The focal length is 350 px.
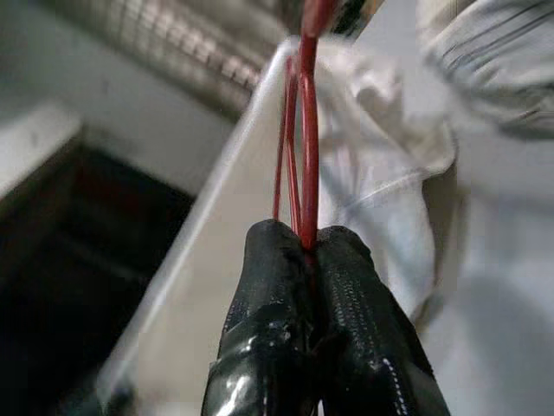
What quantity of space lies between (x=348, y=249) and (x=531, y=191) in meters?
0.179

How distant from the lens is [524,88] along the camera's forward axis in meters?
0.164

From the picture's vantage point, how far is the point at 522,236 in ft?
0.634

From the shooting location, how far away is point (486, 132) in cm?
25.4

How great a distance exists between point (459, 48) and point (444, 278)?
0.135 meters

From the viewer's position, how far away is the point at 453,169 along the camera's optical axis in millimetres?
267

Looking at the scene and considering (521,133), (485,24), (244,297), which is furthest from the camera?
(521,133)

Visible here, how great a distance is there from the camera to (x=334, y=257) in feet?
0.252

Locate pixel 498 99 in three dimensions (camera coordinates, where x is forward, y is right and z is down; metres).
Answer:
(0.182, 0.116, -0.055)

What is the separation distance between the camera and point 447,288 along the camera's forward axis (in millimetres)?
218

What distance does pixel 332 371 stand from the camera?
61mm

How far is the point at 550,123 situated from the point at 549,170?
0.133 feet

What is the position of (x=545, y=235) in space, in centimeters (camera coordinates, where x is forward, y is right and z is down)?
(18.3, 14.1, 1.6)

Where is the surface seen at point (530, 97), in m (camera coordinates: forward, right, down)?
(0.165, 0.120, -0.050)

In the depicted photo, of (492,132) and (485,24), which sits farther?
(492,132)

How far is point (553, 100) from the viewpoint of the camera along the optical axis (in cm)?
15.9

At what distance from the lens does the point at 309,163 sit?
89 millimetres

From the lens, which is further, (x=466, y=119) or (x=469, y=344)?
(x=466, y=119)

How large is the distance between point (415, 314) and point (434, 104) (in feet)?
0.683

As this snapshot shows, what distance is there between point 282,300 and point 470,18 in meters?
0.177

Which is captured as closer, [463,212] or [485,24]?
[485,24]

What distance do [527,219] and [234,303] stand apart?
0.197 metres

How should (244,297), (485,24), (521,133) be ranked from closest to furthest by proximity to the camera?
(244,297)
(485,24)
(521,133)
